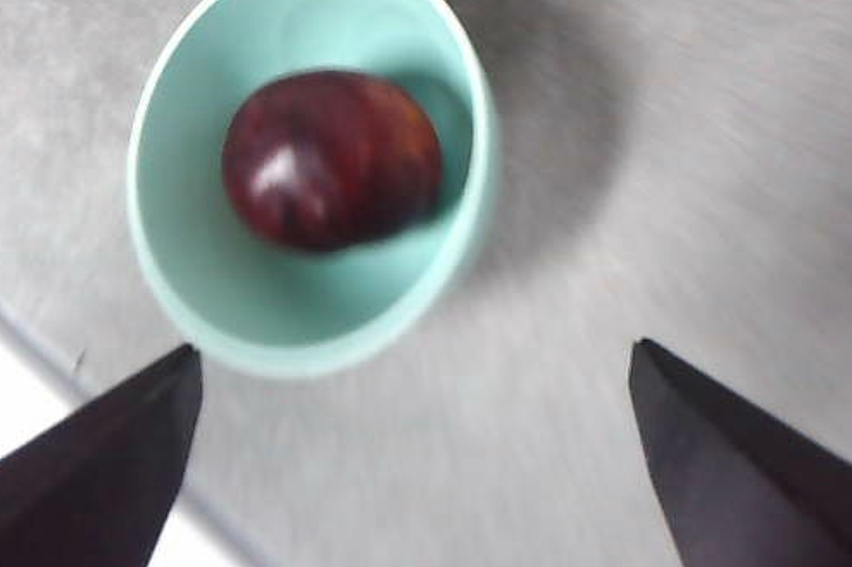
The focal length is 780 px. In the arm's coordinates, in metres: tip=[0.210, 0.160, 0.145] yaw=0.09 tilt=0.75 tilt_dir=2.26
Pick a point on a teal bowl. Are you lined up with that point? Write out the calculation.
Teal bowl: pixel (276, 312)
Going straight down, the gripper lands at: (609, 366)
Error right in the picture ≈ -0.096 m
Error up in the picture ≈ 0.016 m
Picture right, in the arm's axes = (cos(yaw), sin(yaw)) = (cos(0.09), sin(0.09)) = (0.996, 0.090)
Picture up, in the arm's axes = (-sin(yaw), cos(yaw)) = (-0.090, 0.996)
Move = error right * picture right + error up * picture up = -0.096 * (0.996, 0.090) + 0.016 * (-0.090, 0.996) = (-0.097, 0.007) m
Target = tip + move = (0.210, 0.160) + (-0.097, 0.007) = (0.113, 0.167) m
Distance to move = sqrt((-0.097)^2 + 0.007^2) = 0.097 m
Lined up (within 0.02 m)? 0.097 >= 0.02, so no
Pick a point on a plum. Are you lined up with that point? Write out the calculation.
Plum: pixel (330, 155)
Going straight down, the gripper lands at: (609, 366)
Error right in the picture ≈ -0.057 m
Error up in the picture ≈ 0.054 m
Picture right, in the arm's axes = (cos(yaw), sin(yaw)) = (cos(0.09), sin(0.09)) = (0.996, 0.090)
Picture up, in the arm's axes = (-sin(yaw), cos(yaw)) = (-0.090, 0.996)
Move = error right * picture right + error up * picture up = -0.057 * (0.996, 0.090) + 0.054 * (-0.090, 0.996) = (-0.062, 0.049) m
Target = tip + move = (0.210, 0.160) + (-0.062, 0.049) = (0.148, 0.209) m
Distance to move = sqrt((-0.062)^2 + 0.049^2) = 0.079 m
Lined up (within 0.02 m)? 0.079 >= 0.02, so no
